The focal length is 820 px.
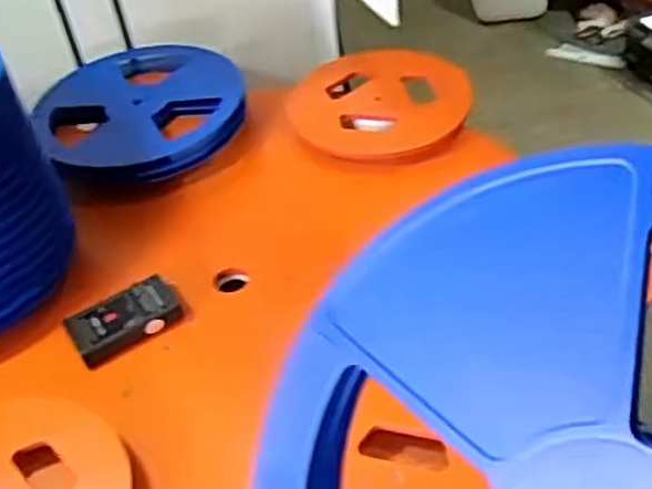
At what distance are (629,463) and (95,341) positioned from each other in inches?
29.66

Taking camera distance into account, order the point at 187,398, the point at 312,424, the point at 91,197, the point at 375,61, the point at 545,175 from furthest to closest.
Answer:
the point at 375,61 > the point at 91,197 > the point at 187,398 > the point at 312,424 > the point at 545,175

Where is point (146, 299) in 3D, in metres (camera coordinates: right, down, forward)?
(-0.215, 0.066, 0.987)

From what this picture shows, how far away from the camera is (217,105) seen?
1.236 m

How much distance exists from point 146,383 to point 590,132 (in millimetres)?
1477

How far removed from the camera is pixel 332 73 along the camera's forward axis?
1.290 metres

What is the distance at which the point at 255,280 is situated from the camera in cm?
106.0

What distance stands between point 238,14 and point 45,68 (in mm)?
354

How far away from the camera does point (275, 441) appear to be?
391 millimetres

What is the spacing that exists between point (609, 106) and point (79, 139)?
1363 millimetres

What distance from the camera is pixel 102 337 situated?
963 mm

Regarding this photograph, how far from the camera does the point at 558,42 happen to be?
2287 mm

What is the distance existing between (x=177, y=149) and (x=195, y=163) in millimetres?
34

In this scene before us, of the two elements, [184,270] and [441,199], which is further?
[184,270]

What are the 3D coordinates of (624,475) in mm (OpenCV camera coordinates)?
(113, 87, 313)

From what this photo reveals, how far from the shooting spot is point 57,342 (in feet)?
3.154

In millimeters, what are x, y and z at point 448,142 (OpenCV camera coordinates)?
(175, -146, 1176)

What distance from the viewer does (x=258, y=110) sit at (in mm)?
1282

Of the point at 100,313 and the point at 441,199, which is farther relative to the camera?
the point at 100,313

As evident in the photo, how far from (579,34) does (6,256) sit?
1.805 m

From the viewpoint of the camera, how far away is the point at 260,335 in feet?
3.331

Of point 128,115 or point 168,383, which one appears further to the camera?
point 128,115

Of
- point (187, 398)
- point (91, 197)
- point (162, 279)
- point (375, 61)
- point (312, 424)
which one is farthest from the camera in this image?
point (375, 61)
